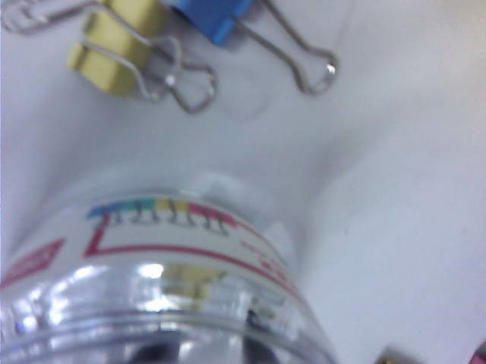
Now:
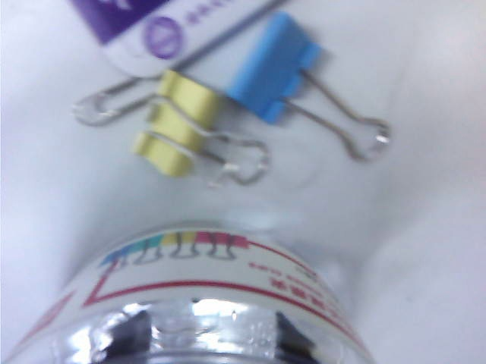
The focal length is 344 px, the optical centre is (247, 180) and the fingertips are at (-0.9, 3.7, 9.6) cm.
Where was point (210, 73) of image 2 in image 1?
out of view
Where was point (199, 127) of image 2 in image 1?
[142, 37]
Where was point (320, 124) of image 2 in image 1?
[271, 51]
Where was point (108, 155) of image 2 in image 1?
[38, 69]
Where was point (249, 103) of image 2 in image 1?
[197, 18]
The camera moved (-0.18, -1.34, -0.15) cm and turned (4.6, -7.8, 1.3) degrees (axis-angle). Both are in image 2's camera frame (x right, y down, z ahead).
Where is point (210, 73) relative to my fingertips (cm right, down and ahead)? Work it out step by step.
In image 1: out of view, so can't triangulate
Depth: about 9.8 cm
Right of the camera = (x - centre x) * depth / focal length = (210 - 247) * 9.8 / 344 = -1.1 cm
Down from the camera = (y - centre y) * depth / focal length = (73 - 180) * 9.8 / 344 = -3.0 cm
From the fingertips = (right, down, depth) - fingertips = (-1.1, -3.0, 9.8) - (-0.9, 3.7, 9.6) = (-0.2, -6.7, 0.2) cm
Between the fingers? no
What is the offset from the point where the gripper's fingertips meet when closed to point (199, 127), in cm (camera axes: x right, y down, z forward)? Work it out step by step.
In image 1: (142, 37)
Lens distortion: small
Without the rotation = (142, 37) rotated by (-4.6, 7.8, -1.3) degrees = (191, 74)
Disparity in y = 74 - 127 = -53 px
Pixels from centre = 74 - 180 = -106 px
Depth = (focal length * move down - pixels from centre * move ahead) / disparity = (344 * (-1.34) - (-106) * (-0.15)) / (-53) = (-460.96 - 15.9) / (-53) = -476.86 / (-53) = 9.0 cm
Right of the camera = (x - centre x) * depth / focal length = (199 - 247) * 9.0 / 344 = -1.3 cm
Down from the camera = (y - centre y) * depth / focal length = (127 - 180) * 9.0 / 344 = -1.4 cm
From the fingertips = (right, down, depth) - fingertips = (-1.3, -1.4, 9.0) - (-0.9, 3.7, 9.6) = (-0.4, -5.1, -0.6) cm
Between the fingers? no
